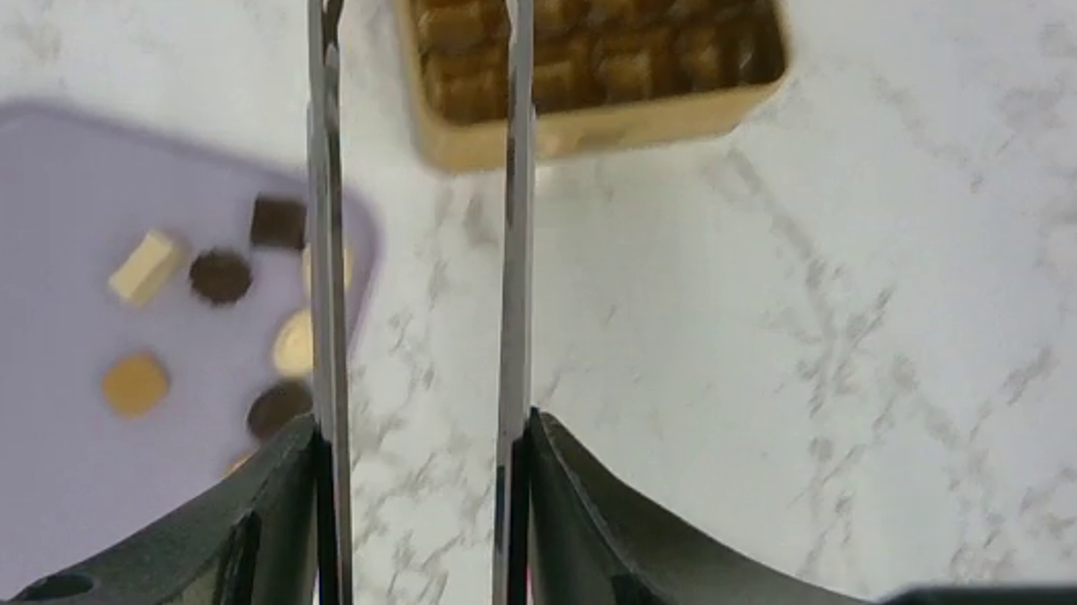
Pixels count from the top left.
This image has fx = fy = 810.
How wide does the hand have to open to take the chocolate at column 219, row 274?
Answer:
29 mm.
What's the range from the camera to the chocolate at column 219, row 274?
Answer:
390 mm.
